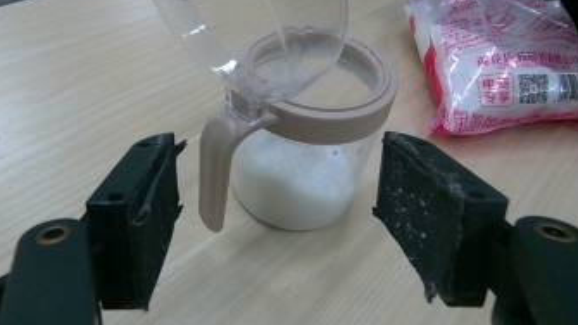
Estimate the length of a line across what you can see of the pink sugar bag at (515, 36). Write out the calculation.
Physical span ≈ 12.7 cm
Opposite edges: (427, 74), (568, 14)
Span in the image = sqrt((568 - 427)^2 + (74 - 14)^2) = 153 px
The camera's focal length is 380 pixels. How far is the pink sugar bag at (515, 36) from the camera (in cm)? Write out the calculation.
Depth = focal length * physical span / span in the image = 380 * 12.7 / 153 = 31.5 cm
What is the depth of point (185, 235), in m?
0.214
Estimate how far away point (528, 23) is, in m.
0.302
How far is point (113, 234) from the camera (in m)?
0.070
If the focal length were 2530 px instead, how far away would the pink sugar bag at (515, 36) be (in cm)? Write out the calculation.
Depth = focal length * physical span / span in the image = 2530 * 12.7 / 153 = 210.0 cm
